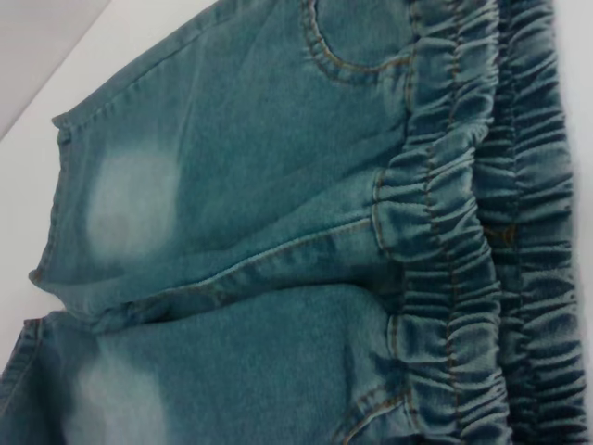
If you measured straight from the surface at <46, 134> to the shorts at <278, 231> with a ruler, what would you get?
approx 18.8 inches

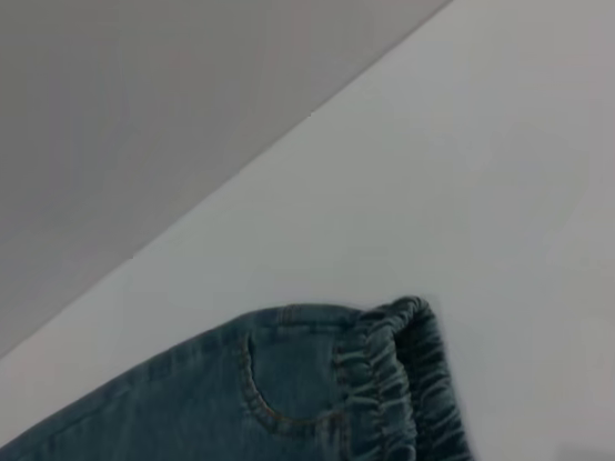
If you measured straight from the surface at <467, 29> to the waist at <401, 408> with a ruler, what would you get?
approx 9.9 inches

